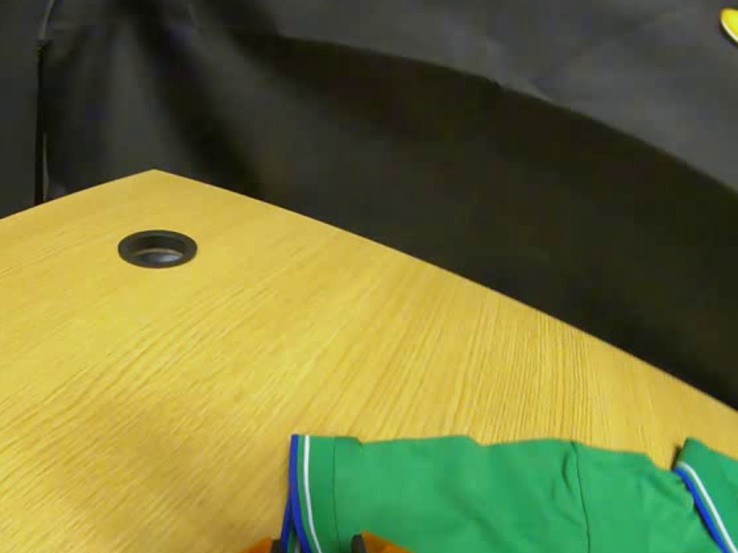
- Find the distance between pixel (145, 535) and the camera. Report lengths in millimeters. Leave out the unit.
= 94
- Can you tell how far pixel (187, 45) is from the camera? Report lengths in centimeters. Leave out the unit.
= 34.9
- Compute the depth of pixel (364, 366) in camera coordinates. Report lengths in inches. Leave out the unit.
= 7.9
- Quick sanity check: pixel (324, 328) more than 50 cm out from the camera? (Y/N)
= N
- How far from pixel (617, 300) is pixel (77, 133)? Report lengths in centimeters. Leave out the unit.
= 63.1
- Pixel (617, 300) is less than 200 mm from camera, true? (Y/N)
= N
